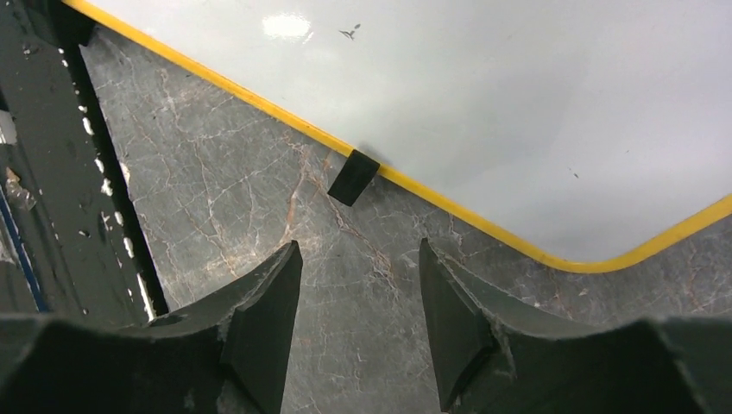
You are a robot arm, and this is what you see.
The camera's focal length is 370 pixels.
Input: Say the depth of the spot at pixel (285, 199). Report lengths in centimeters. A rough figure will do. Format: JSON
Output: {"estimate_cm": 19}
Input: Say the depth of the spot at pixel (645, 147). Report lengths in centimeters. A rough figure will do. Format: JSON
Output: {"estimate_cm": 18}
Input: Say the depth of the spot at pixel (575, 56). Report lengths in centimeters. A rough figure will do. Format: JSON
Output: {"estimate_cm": 18}
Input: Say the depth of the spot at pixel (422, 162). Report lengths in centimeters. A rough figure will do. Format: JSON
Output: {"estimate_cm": 19}
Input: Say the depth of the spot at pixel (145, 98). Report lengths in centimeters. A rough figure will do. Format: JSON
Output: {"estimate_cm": 19}
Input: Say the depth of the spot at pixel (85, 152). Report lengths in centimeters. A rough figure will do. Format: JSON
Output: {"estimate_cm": 20}
